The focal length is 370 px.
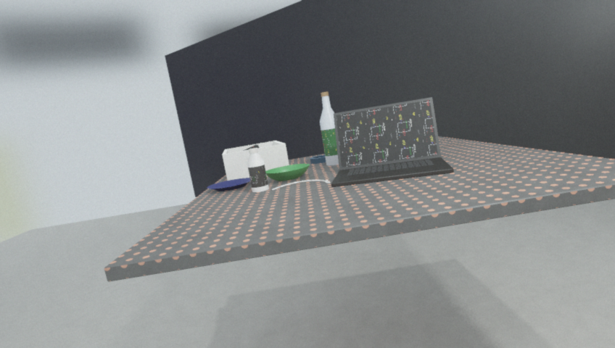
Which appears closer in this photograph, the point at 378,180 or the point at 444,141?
the point at 378,180

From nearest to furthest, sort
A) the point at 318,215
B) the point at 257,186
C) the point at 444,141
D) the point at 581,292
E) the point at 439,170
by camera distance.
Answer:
the point at 318,215
the point at 439,170
the point at 257,186
the point at 444,141
the point at 581,292

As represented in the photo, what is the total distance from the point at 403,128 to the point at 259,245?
76.5 centimetres

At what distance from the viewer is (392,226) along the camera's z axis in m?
0.68

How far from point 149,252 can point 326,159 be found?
3.042 feet

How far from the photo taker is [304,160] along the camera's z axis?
1854mm

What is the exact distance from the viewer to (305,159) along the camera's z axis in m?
1.88

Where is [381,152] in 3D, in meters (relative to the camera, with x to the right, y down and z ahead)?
(0.256, -0.074, 1.262)

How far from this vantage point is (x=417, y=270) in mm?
2380

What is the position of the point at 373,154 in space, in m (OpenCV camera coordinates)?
(0.230, -0.069, 1.268)

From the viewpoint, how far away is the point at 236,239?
0.72 metres

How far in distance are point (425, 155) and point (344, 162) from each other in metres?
0.27

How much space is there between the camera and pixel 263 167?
1.20m

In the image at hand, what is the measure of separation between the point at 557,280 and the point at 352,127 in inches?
61.93

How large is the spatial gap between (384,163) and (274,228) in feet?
2.04

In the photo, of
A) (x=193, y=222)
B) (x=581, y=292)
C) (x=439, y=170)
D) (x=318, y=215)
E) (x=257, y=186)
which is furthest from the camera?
(x=581, y=292)

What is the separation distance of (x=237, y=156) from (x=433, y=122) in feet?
2.50

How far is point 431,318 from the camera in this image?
6.017 ft

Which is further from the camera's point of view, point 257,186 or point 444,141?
point 444,141

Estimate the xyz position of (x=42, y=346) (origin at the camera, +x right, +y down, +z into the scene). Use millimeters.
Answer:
(-1585, 1034, 2191)

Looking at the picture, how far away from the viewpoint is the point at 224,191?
51.98 inches

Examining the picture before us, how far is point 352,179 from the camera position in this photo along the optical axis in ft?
3.54
